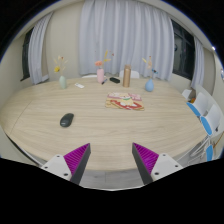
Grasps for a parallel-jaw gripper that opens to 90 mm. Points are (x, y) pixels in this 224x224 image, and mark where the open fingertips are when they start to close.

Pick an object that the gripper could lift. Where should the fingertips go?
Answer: [[59, 126], [73, 122]]

